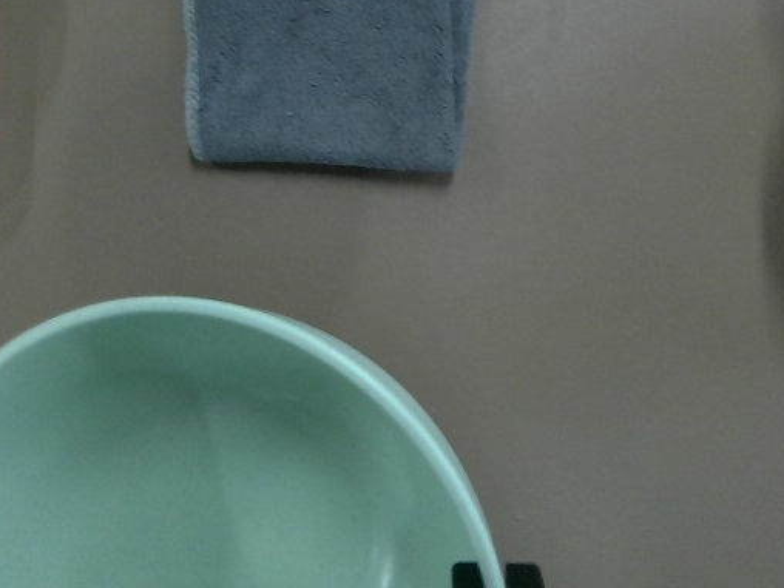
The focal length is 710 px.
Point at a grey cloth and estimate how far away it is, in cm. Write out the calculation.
Pixel: (326, 33)
Edges: (184, 22), (469, 36)
Apparent span = √((469 − 184)² + (36 − 22)²) = 285 px
Real span ≈ 12.9 cm
Depth = focal length × real span ÷ apparent span = 710 × 12.9 ÷ 285 = 32.1 cm
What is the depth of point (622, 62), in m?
0.328
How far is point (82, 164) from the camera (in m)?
0.332
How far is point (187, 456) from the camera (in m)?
0.202
